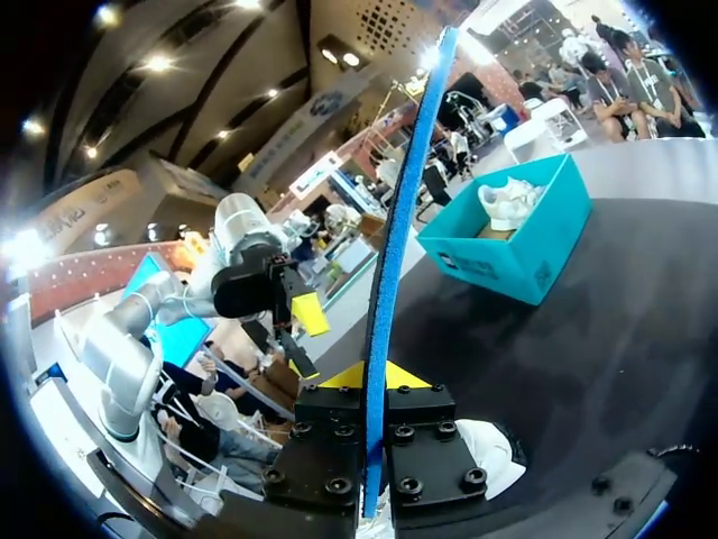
**Please compute the straight-line distance between the surface at column 238, row 175 and the surface at column 276, row 164. Answer in metres. Just the number.**
1.34

**depth from camera for the surface at column 461, row 84
Answer in metres. Just the number.**
4.46

**How far is the surface at column 276, row 164 from where the picture was taken in metres? Just the number.**
5.88

**What depth does the camera see the surface at column 371, row 156 at in metres? Just the number.**
6.23

